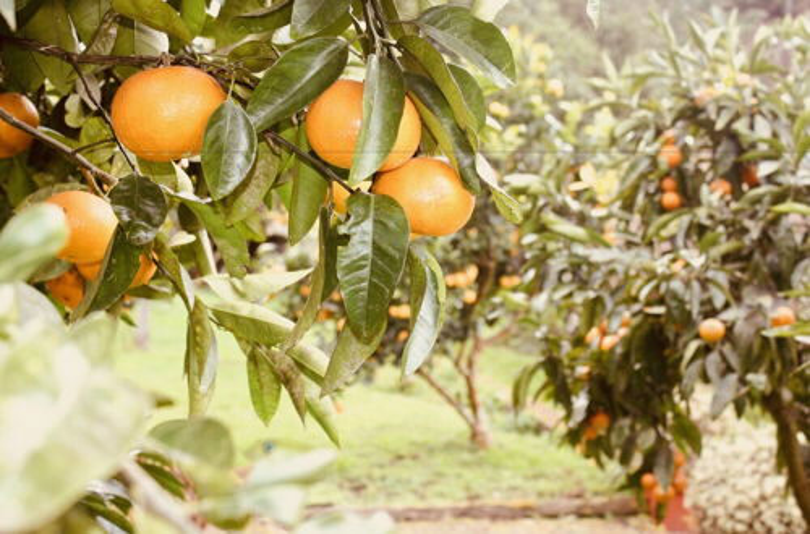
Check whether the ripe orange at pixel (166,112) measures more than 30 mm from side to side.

Yes

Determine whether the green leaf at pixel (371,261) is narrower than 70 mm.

Yes

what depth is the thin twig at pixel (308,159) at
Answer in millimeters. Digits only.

813

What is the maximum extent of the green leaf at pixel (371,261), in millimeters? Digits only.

87

